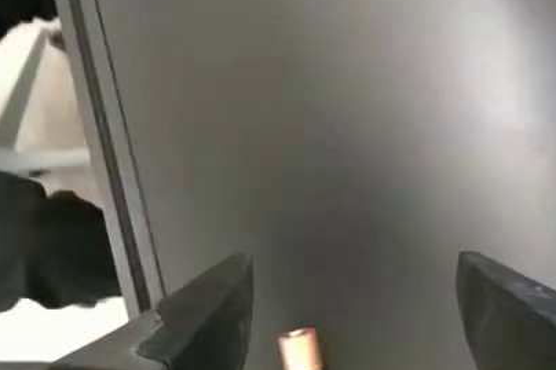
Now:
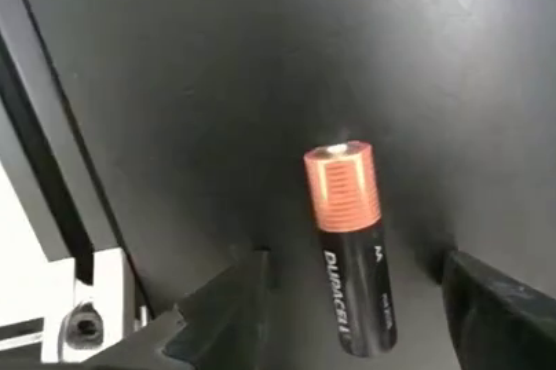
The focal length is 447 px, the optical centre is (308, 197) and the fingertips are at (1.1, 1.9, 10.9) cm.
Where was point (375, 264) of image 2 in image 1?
out of view
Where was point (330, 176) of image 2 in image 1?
[292, 347]
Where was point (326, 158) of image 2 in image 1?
[290, 338]
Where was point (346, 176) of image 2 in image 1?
[301, 346]
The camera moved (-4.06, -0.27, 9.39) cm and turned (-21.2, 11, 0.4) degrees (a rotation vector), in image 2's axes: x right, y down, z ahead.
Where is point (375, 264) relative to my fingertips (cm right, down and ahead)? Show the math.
In image 1: out of view, so can't triangulate
Depth ~ 9.7 cm
Right of the camera = (x - centre x) * depth / focal length = (375 - 308) * 9.7 / 447 = 1.5 cm
Down from the camera = (y - centre y) * depth / focal length = (264 - 197) * 9.7 / 447 = 1.5 cm
Offset = (right, down, depth) - fingertips = (1.5, 1.5, 9.7) - (1.1, 1.9, 10.9) = (0.4, -0.4, -1.2) cm
Between the fingers? yes
